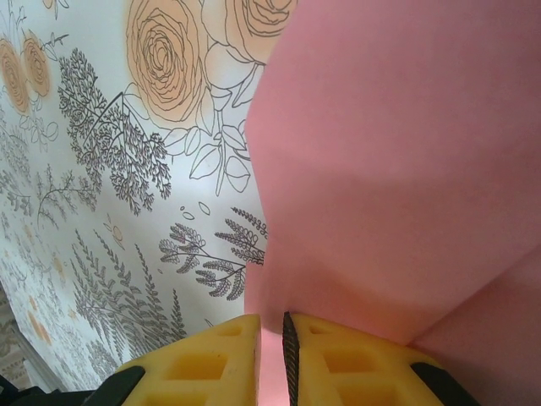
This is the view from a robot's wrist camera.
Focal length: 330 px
How far away from the viewer does the spot at (237, 245) sit?
Answer:
9.9 centimeters
What's the camera's distance to the pink paper @ (397, 169)?
Answer:
5.8 centimeters
From the camera's point of view, which is nearer: the spot at (352, 217) or the spot at (81, 104)?
Answer:
The spot at (352, 217)
Give the depth of the spot at (36, 352) relative to the camera.
Answer:
45.6 centimeters
